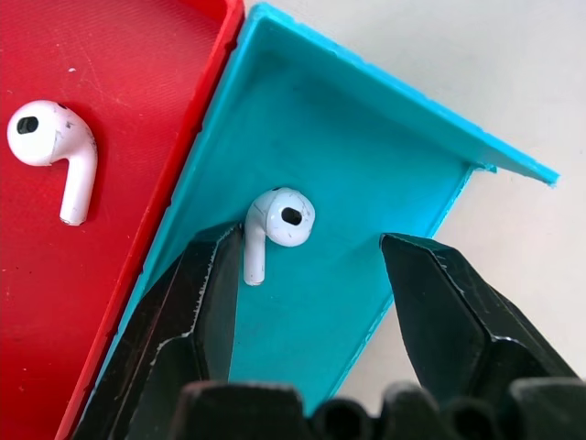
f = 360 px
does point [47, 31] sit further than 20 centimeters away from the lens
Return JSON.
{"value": false}
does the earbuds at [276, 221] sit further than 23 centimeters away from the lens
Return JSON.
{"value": false}
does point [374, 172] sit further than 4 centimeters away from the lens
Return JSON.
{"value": true}
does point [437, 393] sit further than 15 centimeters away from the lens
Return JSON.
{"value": false}
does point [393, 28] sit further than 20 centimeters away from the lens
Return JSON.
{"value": false}
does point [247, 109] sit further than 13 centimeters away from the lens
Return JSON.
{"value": false}
